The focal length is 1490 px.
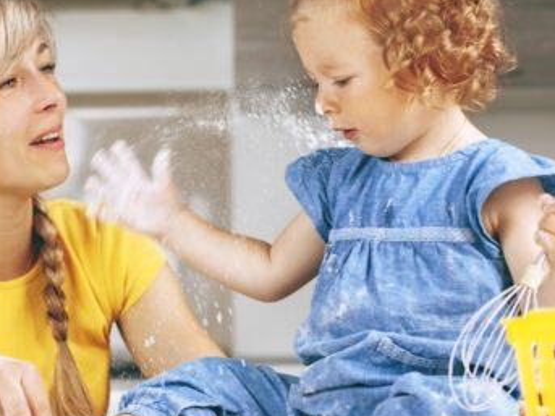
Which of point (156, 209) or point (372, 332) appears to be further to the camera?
point (156, 209)

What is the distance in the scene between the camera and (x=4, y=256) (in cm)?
169

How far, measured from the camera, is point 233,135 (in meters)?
1.73

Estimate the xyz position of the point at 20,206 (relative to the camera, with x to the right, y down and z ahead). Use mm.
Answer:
(-291, -2, 1689)

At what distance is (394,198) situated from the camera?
149 cm

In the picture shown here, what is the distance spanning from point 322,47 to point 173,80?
210 cm

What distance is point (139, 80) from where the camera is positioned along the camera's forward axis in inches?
142

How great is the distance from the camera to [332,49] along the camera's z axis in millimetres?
1519

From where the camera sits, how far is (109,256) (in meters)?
1.75

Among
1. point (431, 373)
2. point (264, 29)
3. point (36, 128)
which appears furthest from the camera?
point (264, 29)

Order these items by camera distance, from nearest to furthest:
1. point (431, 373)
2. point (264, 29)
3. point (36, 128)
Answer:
point (431, 373) → point (36, 128) → point (264, 29)

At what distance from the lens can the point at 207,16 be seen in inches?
143

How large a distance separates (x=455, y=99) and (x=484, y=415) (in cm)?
48

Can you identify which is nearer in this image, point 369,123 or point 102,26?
point 369,123

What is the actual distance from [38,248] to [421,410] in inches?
27.3

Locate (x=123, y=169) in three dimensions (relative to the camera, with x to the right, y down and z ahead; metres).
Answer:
(-0.17, -0.04, 1.69)

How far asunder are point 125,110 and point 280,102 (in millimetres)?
1934

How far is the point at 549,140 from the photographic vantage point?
3.57 m

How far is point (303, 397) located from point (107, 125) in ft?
6.30

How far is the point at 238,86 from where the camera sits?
11.0ft

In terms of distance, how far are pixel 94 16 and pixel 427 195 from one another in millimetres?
2293

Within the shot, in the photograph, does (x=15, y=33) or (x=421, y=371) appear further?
(x=15, y=33)

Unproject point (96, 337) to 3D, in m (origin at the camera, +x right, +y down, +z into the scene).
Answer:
(-0.21, 0.15, 1.70)
